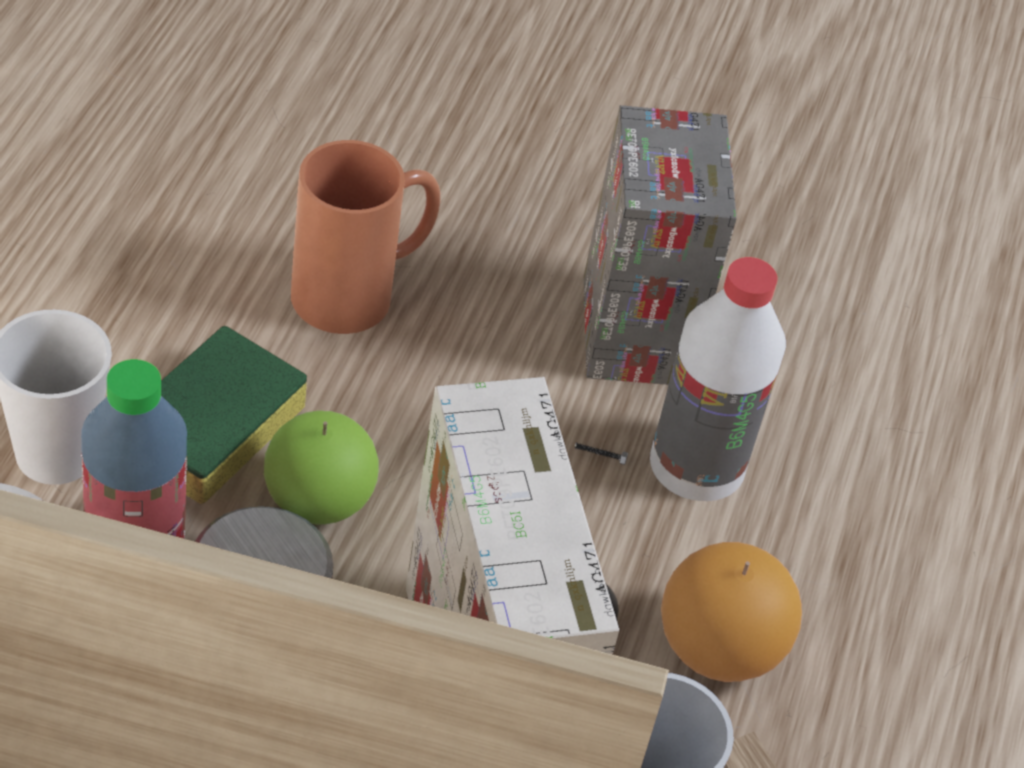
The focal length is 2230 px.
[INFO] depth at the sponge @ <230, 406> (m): 1.40
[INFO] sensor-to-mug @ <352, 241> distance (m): 1.43
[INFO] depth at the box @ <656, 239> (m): 1.39
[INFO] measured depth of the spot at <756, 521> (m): 1.43
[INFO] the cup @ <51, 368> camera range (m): 1.38
